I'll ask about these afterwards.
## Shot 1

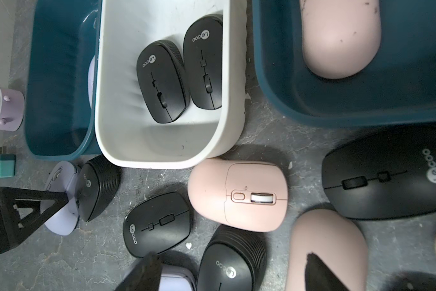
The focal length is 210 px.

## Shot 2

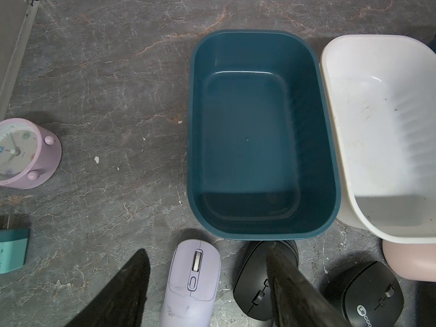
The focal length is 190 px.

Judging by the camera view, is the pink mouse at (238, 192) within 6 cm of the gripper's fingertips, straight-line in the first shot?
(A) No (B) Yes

A

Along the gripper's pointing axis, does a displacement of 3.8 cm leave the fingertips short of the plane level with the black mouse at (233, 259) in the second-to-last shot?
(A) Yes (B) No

A

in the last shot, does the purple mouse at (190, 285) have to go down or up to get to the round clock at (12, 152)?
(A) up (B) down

A

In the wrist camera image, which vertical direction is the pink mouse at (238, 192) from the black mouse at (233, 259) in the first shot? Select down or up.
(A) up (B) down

A

